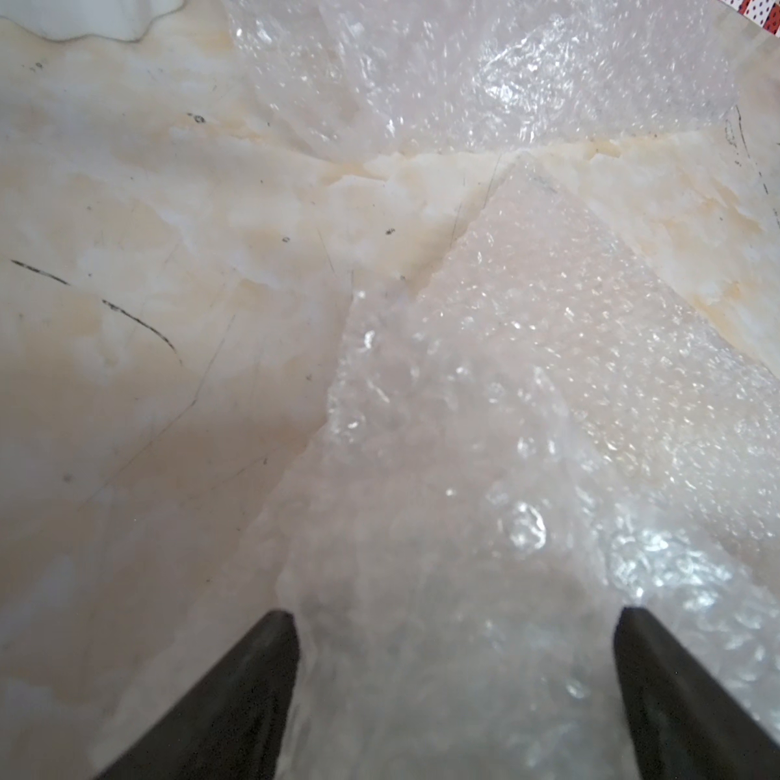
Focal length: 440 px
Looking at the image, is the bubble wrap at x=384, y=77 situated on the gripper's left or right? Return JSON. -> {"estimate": "left"}
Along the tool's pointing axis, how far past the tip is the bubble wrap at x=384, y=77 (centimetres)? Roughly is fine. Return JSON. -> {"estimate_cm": 10}
